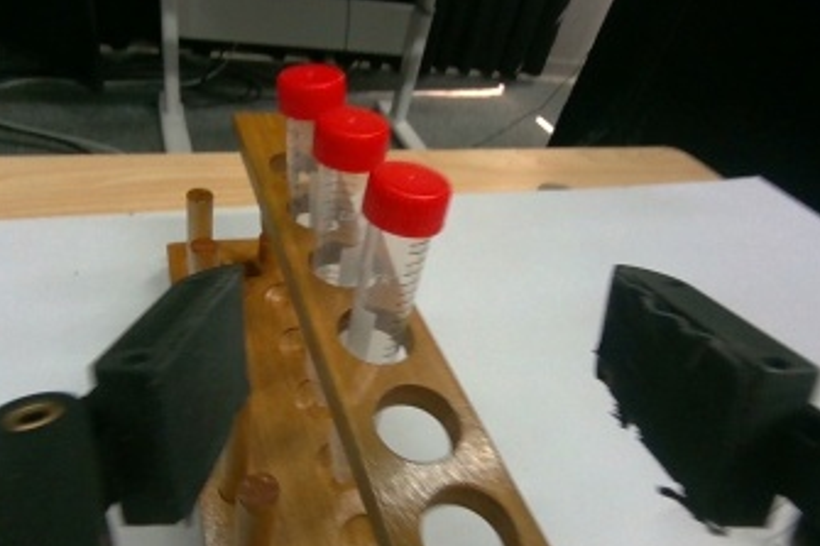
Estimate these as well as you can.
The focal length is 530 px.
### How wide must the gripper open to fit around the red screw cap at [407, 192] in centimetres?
1.8 cm

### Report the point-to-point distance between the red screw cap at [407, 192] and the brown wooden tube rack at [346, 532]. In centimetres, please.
12.1 cm

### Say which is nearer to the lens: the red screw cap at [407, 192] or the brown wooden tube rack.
the red screw cap

